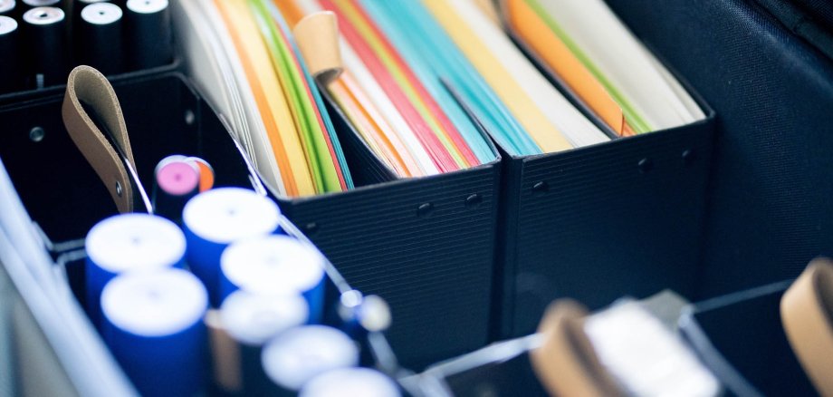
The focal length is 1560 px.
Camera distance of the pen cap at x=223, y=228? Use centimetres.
That's 54 centimetres.
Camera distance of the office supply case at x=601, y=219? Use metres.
Maybe 0.67 metres.
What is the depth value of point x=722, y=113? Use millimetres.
Approximately 681 millimetres.
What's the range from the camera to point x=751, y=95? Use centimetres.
That's 66 centimetres.
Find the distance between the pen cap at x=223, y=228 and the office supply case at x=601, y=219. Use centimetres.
20 centimetres
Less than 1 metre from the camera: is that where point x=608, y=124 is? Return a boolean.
True
